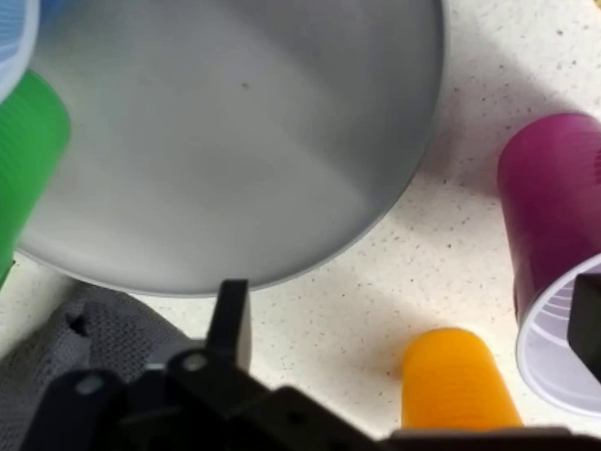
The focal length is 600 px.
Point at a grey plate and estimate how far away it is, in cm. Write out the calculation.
Pixel: (240, 61)
Edge pixels: (73, 120), (432, 120)
Span in the image = 432 - 73 = 359 px
Physical span ≈ 17.3 cm
Distance from the camera = focal length × physical span / span in the image = 600 × 17.3 / 359 = 28.9 cm
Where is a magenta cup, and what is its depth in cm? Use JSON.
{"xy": [599, 218], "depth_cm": 20.1}
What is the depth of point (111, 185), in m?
0.315
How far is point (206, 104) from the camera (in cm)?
28.5
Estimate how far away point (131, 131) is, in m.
0.296
